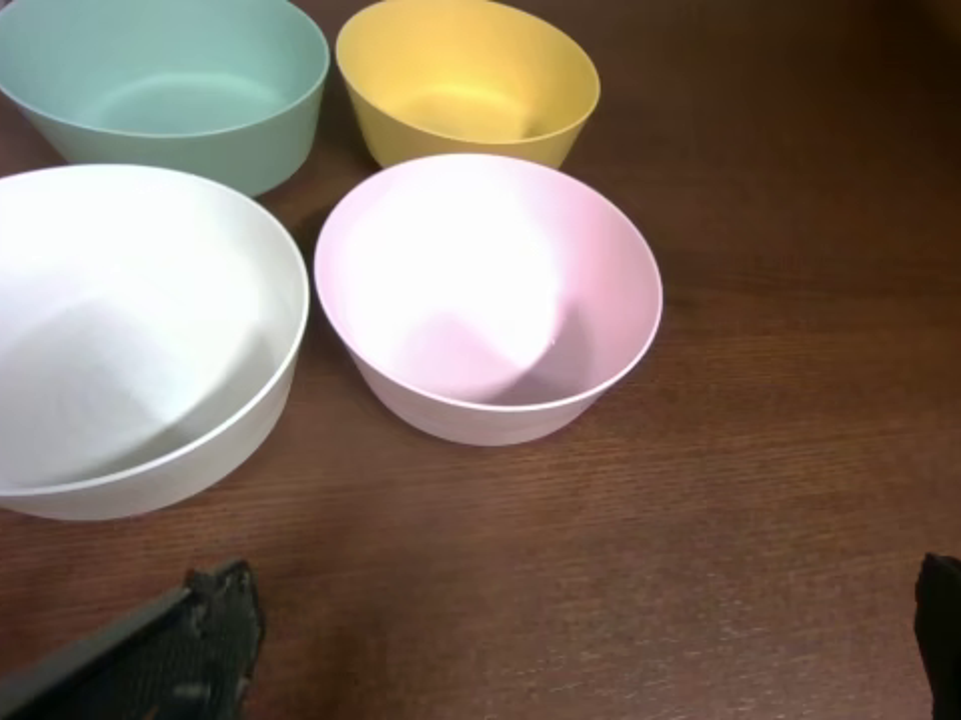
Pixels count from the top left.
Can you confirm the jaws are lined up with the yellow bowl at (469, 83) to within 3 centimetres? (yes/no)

no

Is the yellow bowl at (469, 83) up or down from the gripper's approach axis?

up

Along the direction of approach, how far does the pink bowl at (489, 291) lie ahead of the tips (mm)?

195

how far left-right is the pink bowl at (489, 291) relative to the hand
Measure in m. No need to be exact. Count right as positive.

-0.04

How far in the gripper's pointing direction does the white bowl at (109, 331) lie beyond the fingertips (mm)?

143

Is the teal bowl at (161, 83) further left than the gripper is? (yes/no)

yes

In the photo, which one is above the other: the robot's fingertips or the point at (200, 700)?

the robot's fingertips

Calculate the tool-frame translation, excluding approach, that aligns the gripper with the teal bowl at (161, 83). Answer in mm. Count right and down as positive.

(-198, -63)

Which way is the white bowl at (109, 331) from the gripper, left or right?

left

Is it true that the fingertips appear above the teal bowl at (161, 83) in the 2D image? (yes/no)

no

